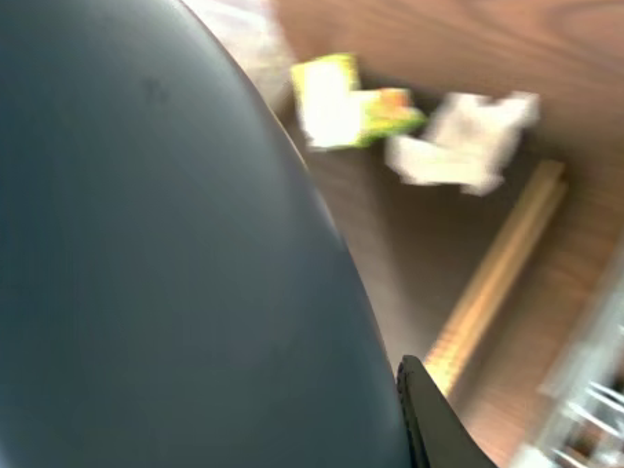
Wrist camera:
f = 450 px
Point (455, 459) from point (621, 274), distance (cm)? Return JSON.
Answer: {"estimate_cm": 29.1}
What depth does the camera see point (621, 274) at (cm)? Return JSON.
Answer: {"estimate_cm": 28.1}
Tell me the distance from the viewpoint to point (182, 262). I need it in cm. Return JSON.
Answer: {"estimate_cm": 5.9}
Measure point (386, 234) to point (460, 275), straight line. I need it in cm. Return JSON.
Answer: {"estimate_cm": 7.6}
